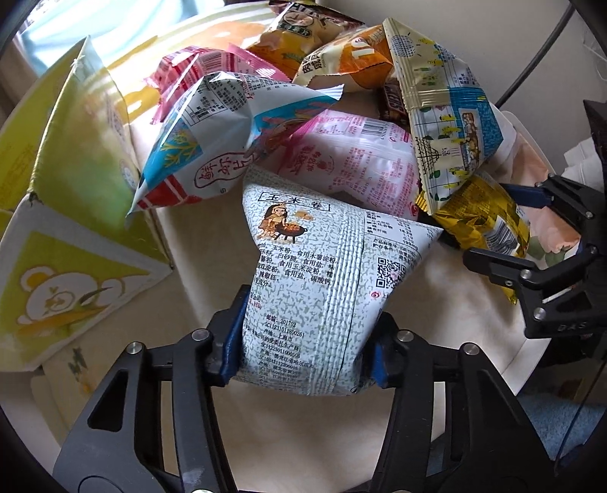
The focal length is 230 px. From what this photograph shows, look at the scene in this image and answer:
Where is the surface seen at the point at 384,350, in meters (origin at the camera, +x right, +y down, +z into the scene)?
(0.029, 0.044, 0.073)

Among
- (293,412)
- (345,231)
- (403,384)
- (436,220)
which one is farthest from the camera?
(436,220)

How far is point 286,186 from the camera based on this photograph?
12.3 centimetres

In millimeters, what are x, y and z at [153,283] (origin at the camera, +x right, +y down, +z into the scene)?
(-108, 38, 141)

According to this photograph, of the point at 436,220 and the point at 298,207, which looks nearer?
the point at 298,207

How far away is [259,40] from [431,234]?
24.4 centimetres

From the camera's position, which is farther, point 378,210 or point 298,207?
point 378,210

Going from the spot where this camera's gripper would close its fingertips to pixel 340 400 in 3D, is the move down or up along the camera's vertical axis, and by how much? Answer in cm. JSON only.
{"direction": "down", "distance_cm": 7.7}

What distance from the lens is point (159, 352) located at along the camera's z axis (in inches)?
2.70

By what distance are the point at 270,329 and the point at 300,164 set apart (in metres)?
0.11

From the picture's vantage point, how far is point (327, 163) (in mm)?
148

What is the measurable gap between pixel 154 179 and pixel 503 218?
21.7 centimetres

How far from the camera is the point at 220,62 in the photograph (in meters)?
0.16

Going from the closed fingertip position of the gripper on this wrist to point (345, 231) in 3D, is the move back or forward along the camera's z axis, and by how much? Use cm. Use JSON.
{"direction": "back", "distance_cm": 3.4}

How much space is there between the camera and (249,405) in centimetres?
12.0

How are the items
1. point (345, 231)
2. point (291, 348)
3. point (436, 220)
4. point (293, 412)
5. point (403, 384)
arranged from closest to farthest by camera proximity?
point (403, 384), point (291, 348), point (345, 231), point (293, 412), point (436, 220)

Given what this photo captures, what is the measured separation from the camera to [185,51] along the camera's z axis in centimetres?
15.3

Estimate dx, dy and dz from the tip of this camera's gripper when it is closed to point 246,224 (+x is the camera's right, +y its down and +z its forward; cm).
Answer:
(-4.0, -4.0, 3.0)

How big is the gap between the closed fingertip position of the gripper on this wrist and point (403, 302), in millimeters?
71

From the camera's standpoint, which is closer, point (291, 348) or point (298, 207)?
point (291, 348)

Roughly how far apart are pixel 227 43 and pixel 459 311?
0.87 m

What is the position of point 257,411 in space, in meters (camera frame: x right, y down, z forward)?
(-0.031, 0.120, 0.119)

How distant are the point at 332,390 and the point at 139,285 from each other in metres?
0.14

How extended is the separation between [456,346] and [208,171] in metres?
0.20

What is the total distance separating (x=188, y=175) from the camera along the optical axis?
0.343 feet

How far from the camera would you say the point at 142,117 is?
0.668 feet

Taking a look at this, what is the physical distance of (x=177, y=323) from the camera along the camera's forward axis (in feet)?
0.45
